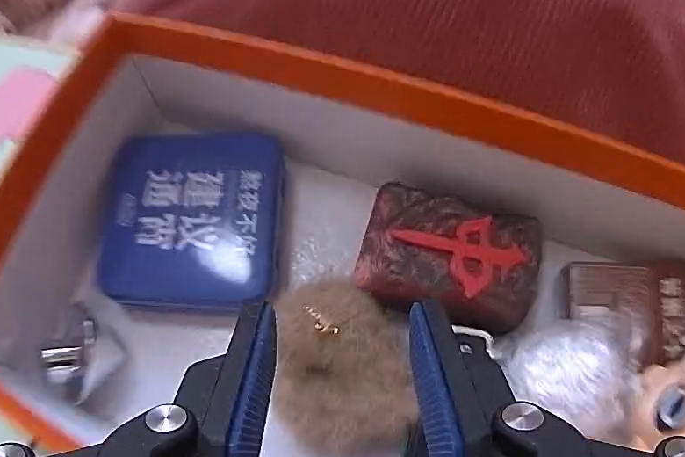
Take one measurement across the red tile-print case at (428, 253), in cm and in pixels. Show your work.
Real size ≈ 6.3 cm
Endpoints: (363, 237), (538, 280)
Size in pixels = √((538 - 363)² + (280 - 237)²) = 180 px
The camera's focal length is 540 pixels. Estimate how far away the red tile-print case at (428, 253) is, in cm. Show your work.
Distance = focal length × real size / size in pixels = 540 × 6.3 / 180 = 18.9 cm
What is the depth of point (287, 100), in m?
0.19
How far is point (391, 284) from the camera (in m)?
0.17
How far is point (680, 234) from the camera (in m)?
0.17
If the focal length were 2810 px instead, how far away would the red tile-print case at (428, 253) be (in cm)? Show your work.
Distance = focal length × real size / size in pixels = 2810 × 6.3 / 180 = 98.3 cm
